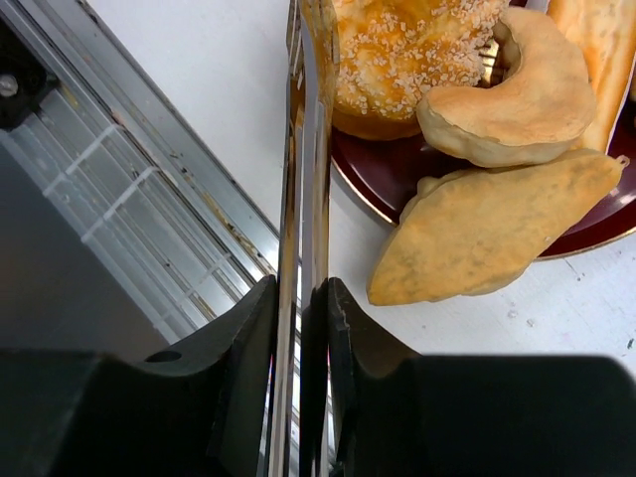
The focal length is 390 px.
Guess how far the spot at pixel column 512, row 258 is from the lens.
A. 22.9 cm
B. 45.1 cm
A. 22.9 cm
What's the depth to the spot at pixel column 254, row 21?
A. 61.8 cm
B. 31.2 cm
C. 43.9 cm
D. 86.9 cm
B. 31.2 cm
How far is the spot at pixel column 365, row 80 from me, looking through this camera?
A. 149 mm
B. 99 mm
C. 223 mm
C. 223 mm
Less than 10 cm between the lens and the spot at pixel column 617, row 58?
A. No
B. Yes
A. No
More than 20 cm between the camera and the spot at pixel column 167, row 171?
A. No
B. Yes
B. Yes
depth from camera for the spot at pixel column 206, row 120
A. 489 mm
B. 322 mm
B. 322 mm
